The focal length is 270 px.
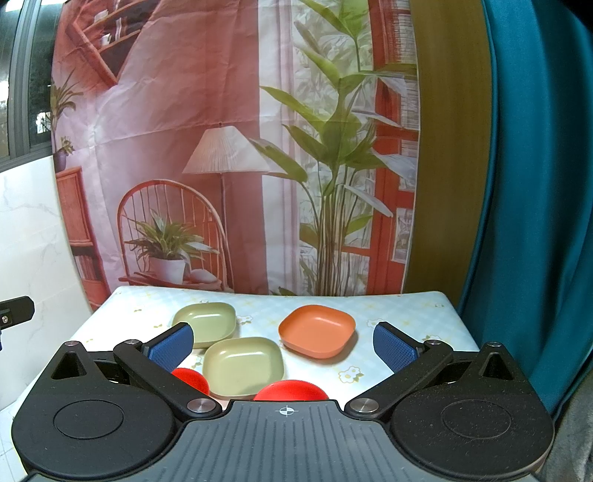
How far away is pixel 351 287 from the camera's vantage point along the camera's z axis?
29.02 inches

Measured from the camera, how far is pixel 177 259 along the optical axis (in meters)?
0.803

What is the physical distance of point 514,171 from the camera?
446 mm

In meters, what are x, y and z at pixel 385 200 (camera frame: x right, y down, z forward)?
(0.245, -0.141, 0.633)

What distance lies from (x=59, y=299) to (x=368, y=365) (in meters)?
1.262

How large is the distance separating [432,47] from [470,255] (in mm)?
590

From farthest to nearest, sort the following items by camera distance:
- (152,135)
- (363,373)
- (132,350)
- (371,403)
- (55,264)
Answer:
1. (55,264)
2. (152,135)
3. (363,373)
4. (132,350)
5. (371,403)

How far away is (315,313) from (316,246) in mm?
189

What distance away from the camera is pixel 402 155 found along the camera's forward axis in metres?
0.579

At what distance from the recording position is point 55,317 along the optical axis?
3.042 ft

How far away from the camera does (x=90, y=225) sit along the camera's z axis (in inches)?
31.83

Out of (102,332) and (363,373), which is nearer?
(363,373)

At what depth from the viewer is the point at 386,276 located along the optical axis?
2.324ft

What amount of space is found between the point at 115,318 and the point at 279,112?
658mm

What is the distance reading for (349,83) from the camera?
0.531 meters

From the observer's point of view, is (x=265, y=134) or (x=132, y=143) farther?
(x=132, y=143)

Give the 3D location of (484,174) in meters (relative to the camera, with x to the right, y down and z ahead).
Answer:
(0.554, -0.232, 0.593)
